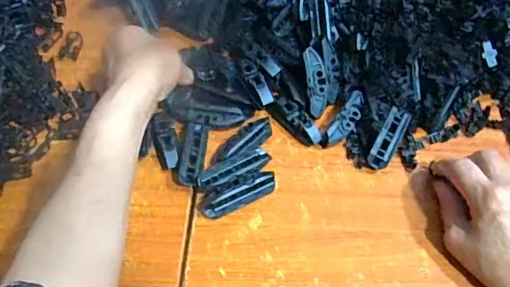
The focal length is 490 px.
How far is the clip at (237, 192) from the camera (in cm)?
44.0
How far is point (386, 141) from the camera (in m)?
0.485
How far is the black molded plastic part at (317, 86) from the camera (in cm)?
49.7
